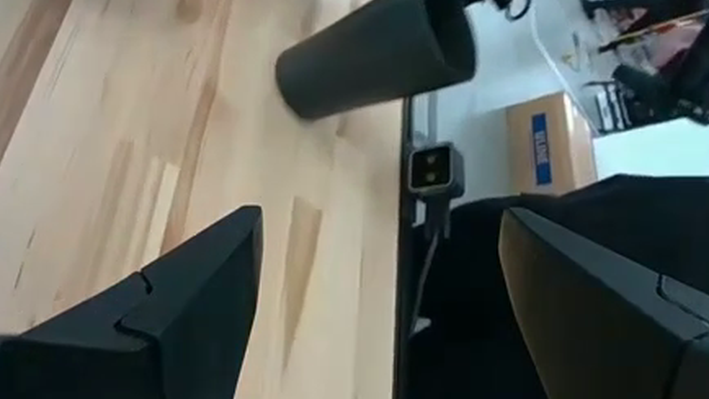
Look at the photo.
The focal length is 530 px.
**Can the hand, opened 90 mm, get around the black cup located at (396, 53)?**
Yes

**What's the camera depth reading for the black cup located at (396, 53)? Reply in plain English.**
In camera coordinates, the black cup located at (396, 53) has a depth of 329 mm.

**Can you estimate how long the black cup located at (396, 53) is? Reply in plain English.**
Measured along its longest side, the black cup located at (396, 53) is about 141 mm.

